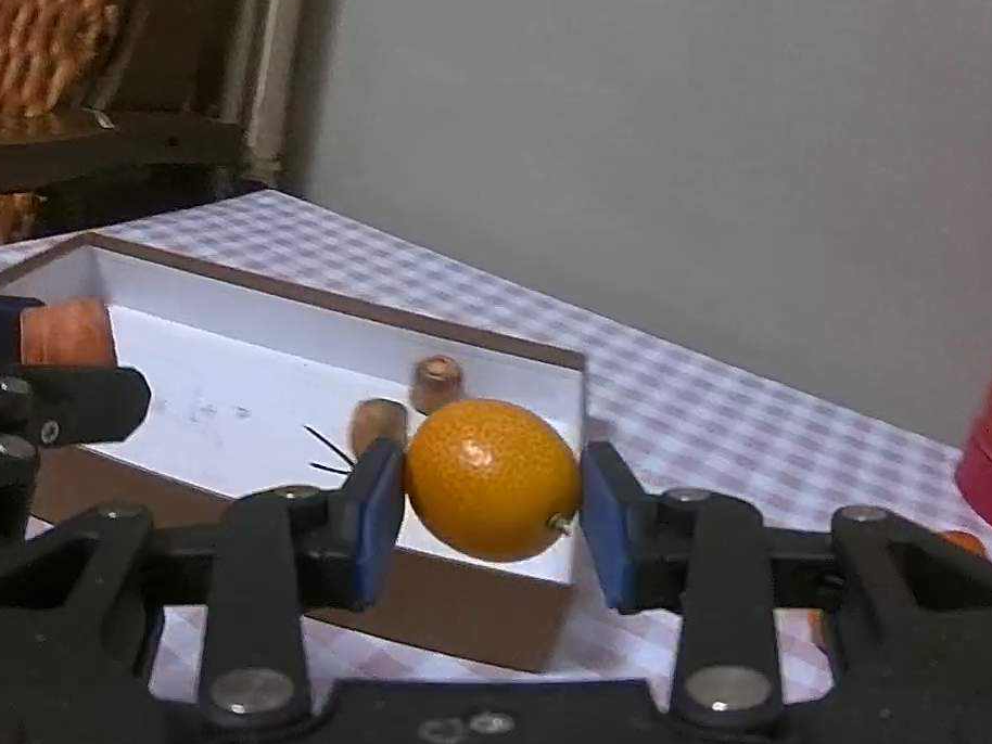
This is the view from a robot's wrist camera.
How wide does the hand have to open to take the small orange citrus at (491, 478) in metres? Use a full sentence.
Width-wise, the small orange citrus at (491, 478) comes in at 0.032 m.
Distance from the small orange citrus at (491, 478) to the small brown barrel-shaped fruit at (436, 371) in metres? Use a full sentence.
The estimated distance from the small orange citrus at (491, 478) to the small brown barrel-shaped fruit at (436, 371) is 0.310 m.
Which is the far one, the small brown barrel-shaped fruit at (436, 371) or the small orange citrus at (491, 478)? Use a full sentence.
Depth comparison of the small brown barrel-shaped fruit at (436, 371) and the small orange citrus at (491, 478): the farther is the small brown barrel-shaped fruit.
